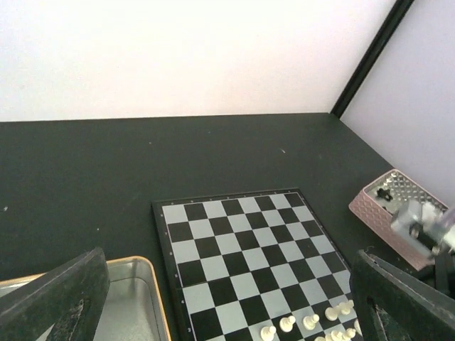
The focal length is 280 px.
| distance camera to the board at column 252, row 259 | 15.4 in. |
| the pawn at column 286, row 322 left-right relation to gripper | Right. |
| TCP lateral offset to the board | Right: 1.1 in. |
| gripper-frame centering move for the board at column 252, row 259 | Right: 1.1 in, down: 8.2 in. |
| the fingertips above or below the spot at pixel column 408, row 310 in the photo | Above. |
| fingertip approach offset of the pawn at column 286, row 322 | 5.9 in. |
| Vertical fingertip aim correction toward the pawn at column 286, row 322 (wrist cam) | Down. |
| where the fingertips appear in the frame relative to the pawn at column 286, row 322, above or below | Above. |
